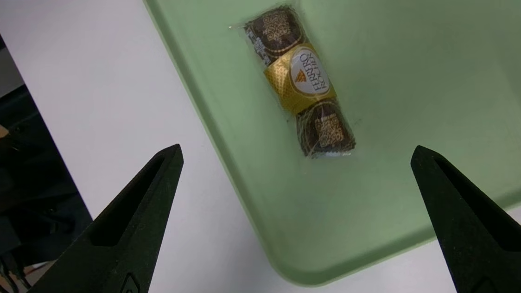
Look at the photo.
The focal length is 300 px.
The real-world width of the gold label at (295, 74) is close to 3.8 cm.
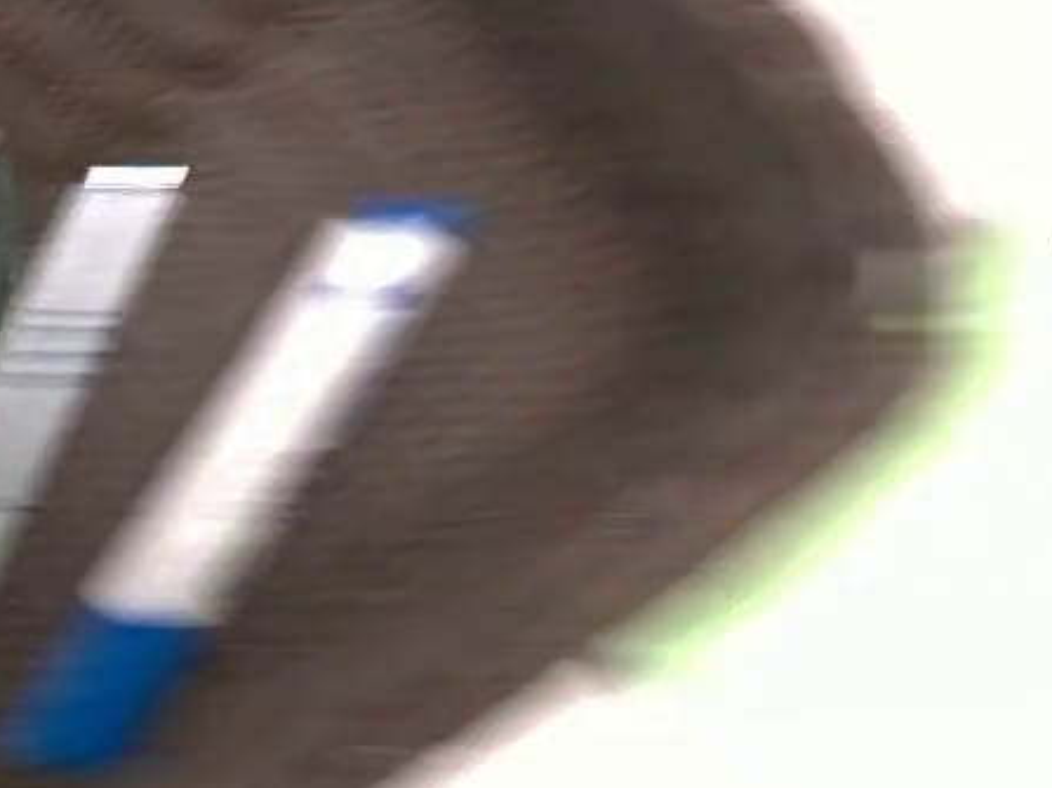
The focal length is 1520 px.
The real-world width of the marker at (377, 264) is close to 3.1 cm.
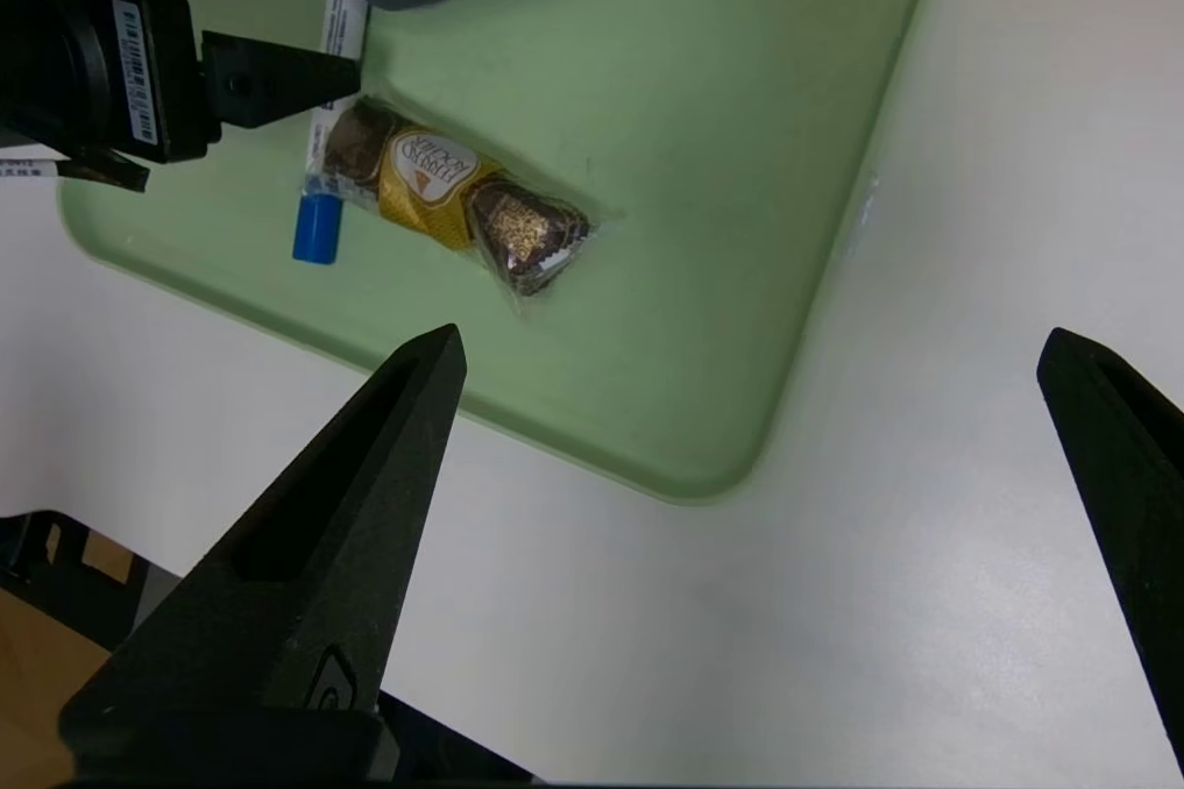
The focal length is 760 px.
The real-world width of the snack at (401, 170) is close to 3.8 cm.
